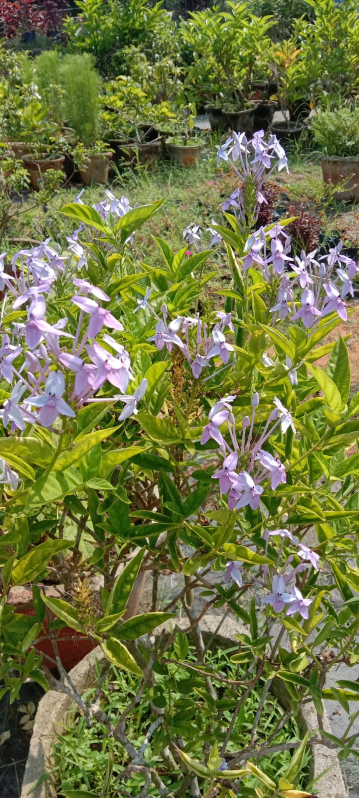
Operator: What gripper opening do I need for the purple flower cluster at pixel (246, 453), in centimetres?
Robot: 7.8 cm
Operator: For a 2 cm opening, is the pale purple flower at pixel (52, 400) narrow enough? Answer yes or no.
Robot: no
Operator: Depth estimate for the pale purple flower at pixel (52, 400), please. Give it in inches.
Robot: 29.9 in
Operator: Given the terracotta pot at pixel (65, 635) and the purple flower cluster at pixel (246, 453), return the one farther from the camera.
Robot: the terracotta pot
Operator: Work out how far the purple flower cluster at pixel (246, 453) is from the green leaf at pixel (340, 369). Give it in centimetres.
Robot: 13.4 cm
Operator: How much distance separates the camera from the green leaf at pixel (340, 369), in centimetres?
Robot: 94.2 cm
